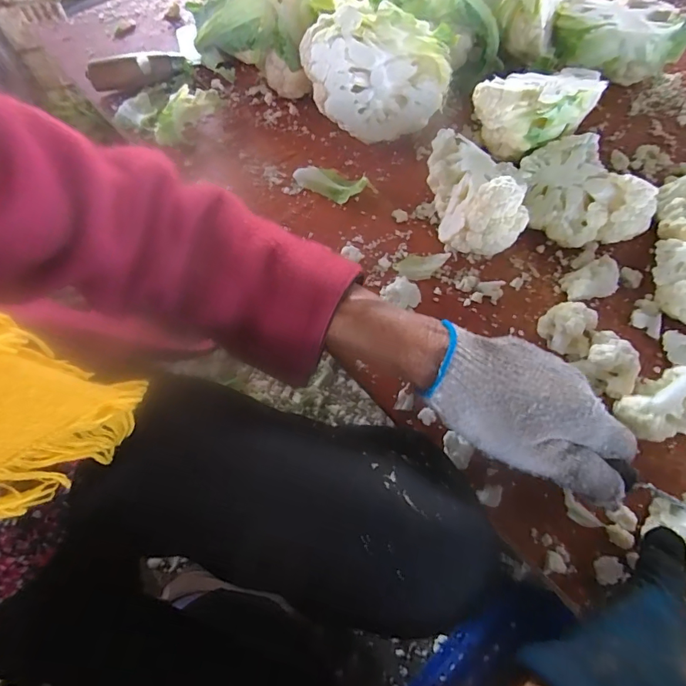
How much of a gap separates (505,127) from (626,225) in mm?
128

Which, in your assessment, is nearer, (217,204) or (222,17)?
(217,204)

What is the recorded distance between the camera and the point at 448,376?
0.257 meters

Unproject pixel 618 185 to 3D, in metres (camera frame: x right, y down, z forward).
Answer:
(0.220, -0.126, 0.360)

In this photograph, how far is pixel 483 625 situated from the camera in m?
0.578

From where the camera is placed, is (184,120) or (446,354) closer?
(446,354)

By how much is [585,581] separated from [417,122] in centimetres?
39.3

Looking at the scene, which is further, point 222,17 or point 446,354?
point 222,17

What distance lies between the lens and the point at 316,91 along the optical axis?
419 millimetres

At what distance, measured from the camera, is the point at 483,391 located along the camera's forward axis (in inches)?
10.01

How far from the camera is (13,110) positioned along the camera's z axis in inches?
8.42

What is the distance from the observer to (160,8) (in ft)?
1.813

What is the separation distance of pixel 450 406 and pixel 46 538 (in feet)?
0.822

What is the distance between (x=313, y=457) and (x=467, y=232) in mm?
218

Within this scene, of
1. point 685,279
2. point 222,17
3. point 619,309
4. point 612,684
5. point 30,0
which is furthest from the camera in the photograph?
point 30,0

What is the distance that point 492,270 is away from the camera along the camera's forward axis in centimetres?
38.7

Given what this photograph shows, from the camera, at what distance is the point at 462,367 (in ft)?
0.843

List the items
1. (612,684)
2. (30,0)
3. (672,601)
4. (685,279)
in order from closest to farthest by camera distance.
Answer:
(612,684) → (672,601) → (685,279) → (30,0)

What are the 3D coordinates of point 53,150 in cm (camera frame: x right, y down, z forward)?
(-14.4, -9.6, 22.4)

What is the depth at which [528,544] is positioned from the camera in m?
0.302

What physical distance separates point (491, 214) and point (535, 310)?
9.0cm

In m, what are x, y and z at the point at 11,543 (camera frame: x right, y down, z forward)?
(-0.189, 0.114, 0.256)

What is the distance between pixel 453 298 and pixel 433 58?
0.207m
